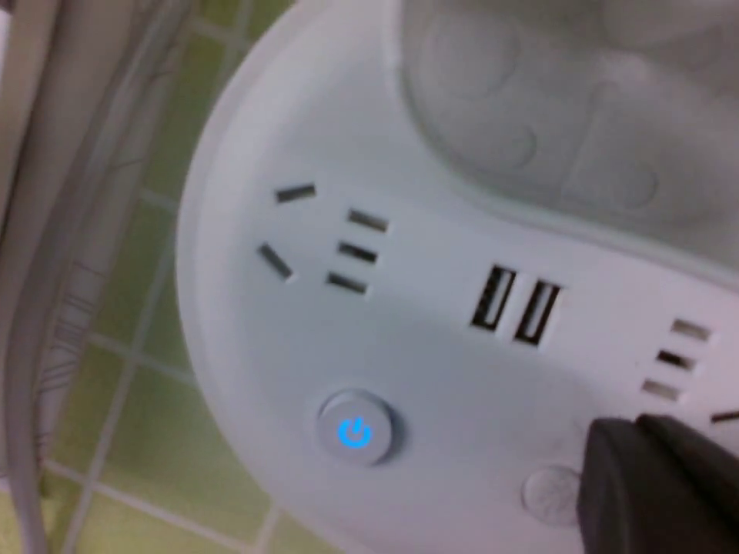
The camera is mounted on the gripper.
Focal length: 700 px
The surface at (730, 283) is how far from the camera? 5.0 in
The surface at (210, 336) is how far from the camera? 5.5 in
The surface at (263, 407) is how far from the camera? 5.6 in
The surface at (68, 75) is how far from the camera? 5.9 in
